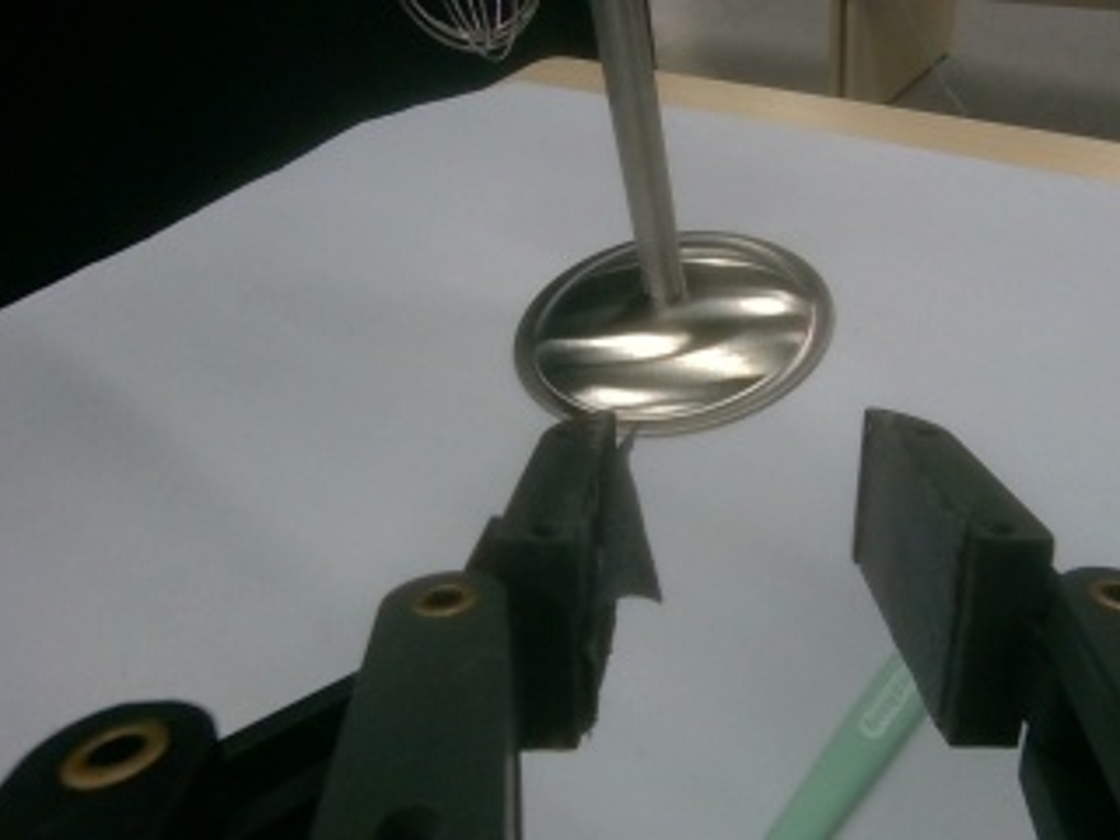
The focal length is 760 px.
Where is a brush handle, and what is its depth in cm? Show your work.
Location: (848, 764)
Edge pixels: (827, 743), (875, 777)
Size in pixels = √((875 − 827)² + (777 − 743)²) = 59 px
True size ≈ 1.5 cm
Distance = focal length × true size / size in pixels = 760 × 1.5 / 59 = 19.3 cm
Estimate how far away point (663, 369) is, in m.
0.326
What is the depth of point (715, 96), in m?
0.565
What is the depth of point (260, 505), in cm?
31.4
